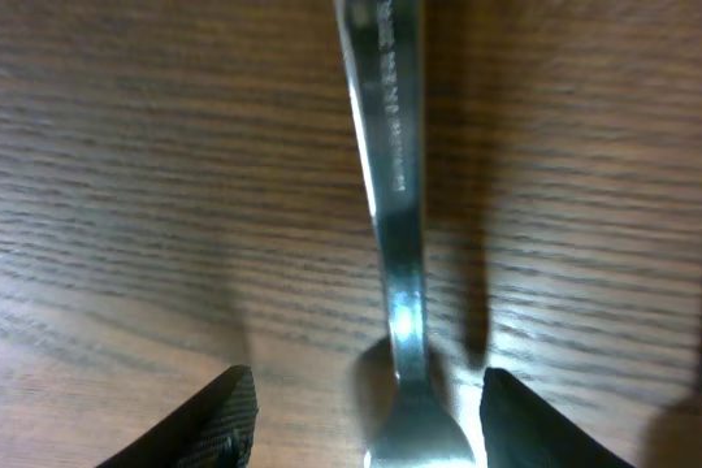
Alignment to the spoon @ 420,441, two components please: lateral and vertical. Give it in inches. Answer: right: 0.6, down: 0.8
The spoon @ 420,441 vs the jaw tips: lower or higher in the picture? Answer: lower
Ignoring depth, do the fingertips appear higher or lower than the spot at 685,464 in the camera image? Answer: higher
